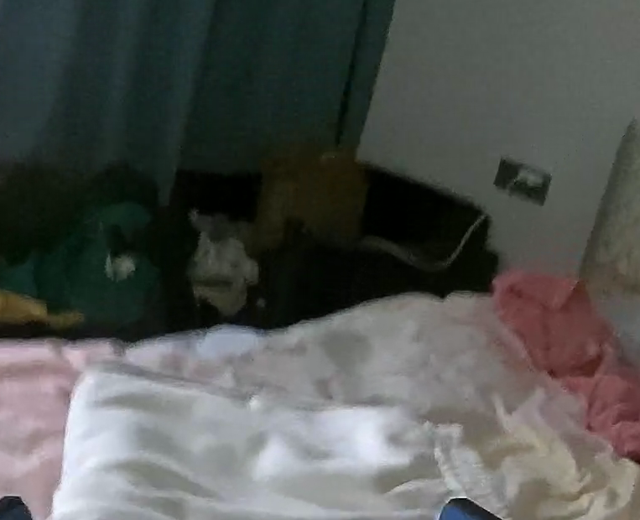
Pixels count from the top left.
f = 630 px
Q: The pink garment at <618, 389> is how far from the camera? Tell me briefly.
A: From the viewpoint of this photo, the pink garment at <618, 389> is 0.91 m away.
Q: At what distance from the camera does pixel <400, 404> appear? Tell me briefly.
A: The depth of pixel <400, 404> is 0.71 m.
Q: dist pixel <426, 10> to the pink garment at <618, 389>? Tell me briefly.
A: As the crow flies, pixel <426, 10> to the pink garment at <618, 389> is 1.33 m.
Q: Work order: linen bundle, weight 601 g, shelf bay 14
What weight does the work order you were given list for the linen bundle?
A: 601 g
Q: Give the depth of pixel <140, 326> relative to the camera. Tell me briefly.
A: Measured from the camera, pixel <140, 326> is 1.17 m away.
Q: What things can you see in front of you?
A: Bed, fabrics, curtain, wall plate, dark clutter
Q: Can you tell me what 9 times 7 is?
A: 63
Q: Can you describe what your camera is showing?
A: A dim bedroom with white and pink fabrics spread over a bed, a dark curtain behind it and assorted clutter in the shadows.
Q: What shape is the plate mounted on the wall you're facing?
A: Rectangular
